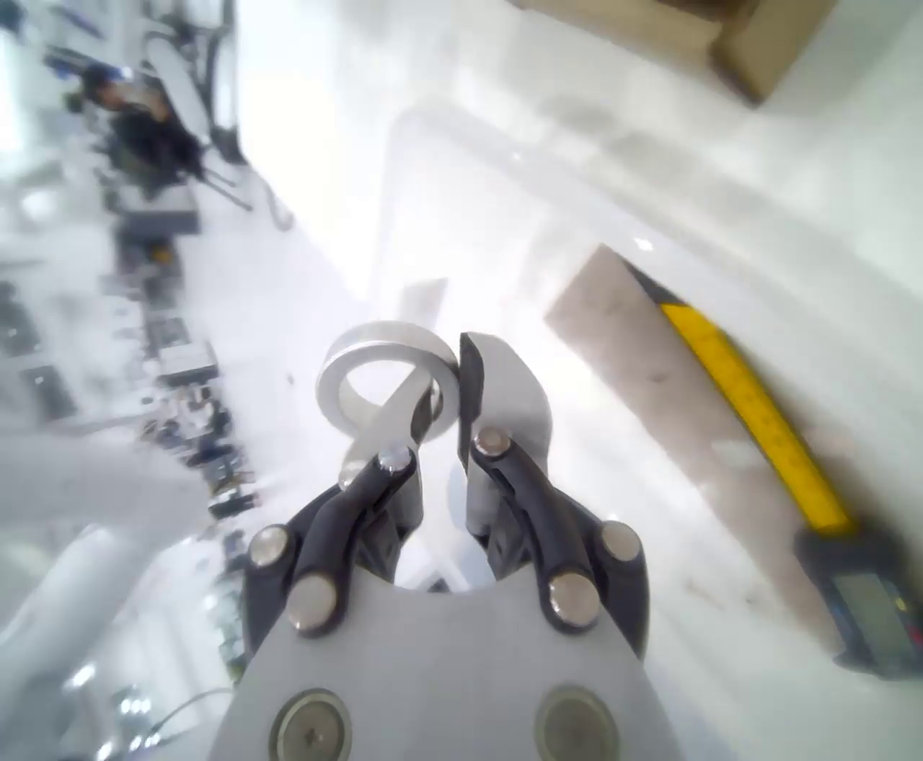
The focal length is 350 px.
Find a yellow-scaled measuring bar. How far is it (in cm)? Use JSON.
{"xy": [709, 344], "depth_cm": 14.1}
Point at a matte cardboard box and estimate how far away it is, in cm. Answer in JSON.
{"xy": [748, 43], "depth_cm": 7.7}
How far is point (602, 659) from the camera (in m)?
0.051
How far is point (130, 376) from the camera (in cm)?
302.0
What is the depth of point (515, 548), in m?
0.076
